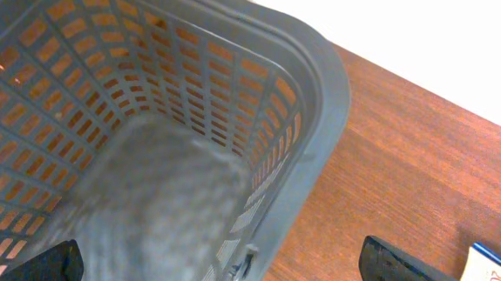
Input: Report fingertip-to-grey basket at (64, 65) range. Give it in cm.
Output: 30.6
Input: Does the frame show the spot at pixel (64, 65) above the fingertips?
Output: yes
